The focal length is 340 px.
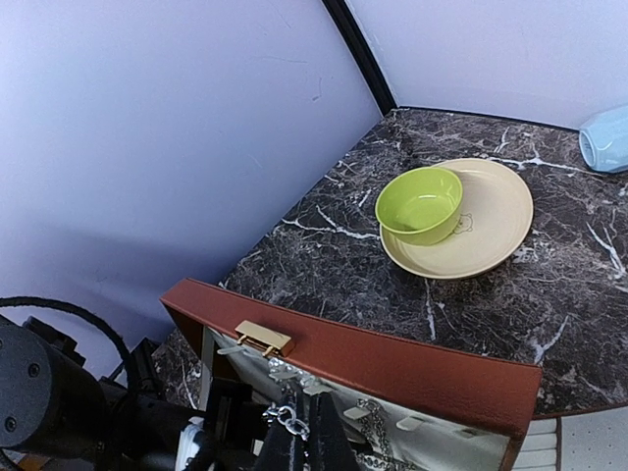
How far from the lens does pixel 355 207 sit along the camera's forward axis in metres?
0.529

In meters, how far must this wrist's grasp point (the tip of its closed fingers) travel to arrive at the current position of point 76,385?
0.107

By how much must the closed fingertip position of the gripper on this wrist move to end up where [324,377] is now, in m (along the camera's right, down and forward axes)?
(0.007, 0.003, 0.031)

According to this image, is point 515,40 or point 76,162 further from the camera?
point 76,162

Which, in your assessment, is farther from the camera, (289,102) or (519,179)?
(289,102)

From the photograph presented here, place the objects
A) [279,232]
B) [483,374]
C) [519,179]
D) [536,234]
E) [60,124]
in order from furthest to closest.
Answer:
[279,232], [60,124], [519,179], [536,234], [483,374]

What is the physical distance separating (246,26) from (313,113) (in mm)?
218

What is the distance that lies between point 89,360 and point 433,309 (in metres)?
0.601

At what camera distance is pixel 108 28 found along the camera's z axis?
0.388 meters

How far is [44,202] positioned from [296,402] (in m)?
0.535

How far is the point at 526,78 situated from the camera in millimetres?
409

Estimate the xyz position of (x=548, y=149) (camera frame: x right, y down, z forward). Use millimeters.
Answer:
(353, -126, 390)

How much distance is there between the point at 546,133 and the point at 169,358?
0.712m

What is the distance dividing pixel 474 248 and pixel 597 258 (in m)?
0.149

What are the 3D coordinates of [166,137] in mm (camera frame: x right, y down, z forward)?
(-227, -161, 503)

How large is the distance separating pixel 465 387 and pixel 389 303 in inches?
11.56

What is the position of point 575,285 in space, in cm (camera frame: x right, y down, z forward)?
(27.9, 5.0, 26.7)

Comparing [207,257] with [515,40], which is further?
[207,257]

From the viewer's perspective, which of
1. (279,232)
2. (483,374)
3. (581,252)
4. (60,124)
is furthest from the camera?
(279,232)

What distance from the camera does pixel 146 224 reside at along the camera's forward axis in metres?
0.528

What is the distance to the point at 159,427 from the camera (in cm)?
15.6

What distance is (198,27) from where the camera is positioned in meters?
0.467

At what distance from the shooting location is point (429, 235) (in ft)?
1.197

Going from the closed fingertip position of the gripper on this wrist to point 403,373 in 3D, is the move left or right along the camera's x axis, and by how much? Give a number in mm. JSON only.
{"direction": "right", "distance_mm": 35}

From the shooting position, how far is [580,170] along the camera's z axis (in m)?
0.340

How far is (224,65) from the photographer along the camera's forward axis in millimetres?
515

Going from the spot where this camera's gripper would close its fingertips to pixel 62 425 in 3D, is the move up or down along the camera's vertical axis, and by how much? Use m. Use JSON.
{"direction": "down", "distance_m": 0.027}
